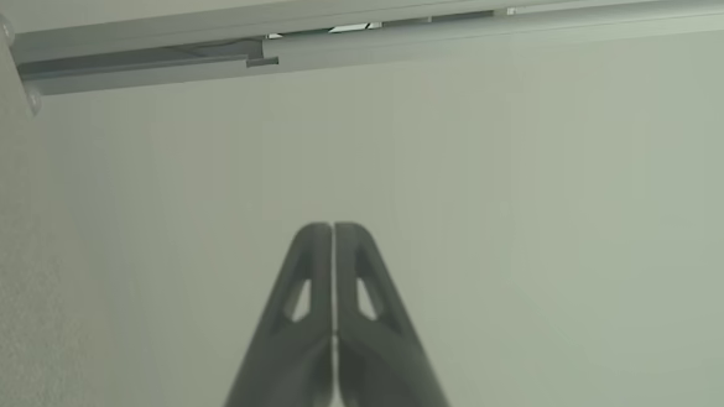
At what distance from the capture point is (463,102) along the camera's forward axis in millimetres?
743

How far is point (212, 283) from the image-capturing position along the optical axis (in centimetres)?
80.6

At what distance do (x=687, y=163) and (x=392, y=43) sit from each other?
0.447 m

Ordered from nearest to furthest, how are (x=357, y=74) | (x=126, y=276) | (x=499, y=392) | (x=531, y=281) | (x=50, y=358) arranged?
(x=50, y=358) → (x=357, y=74) → (x=126, y=276) → (x=531, y=281) → (x=499, y=392)

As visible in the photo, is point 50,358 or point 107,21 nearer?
point 50,358

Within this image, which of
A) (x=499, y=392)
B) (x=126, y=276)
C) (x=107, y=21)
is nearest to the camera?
(x=107, y=21)

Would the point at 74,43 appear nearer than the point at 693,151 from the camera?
Yes

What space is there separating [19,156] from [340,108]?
0.430 meters

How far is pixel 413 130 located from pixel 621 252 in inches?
14.74

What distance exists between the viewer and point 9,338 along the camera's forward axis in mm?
296

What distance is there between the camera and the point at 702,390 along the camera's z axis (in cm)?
105.0

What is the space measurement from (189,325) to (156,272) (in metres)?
0.095

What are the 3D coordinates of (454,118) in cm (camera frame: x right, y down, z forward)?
(11.4, -10.7, 75.1)

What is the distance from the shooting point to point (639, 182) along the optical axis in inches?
32.87

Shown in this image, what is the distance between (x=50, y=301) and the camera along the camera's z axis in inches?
13.85

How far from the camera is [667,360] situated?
3.291 feet

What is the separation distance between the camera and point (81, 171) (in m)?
0.708

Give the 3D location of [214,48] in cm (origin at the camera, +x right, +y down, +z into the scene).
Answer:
(-16.4, -17.5, 67.4)

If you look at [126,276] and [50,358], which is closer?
[50,358]

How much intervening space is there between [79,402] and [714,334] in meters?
0.971

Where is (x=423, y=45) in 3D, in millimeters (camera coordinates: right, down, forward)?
(72, -185, 705)

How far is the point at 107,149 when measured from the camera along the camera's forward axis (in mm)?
701

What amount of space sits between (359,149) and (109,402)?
0.421m
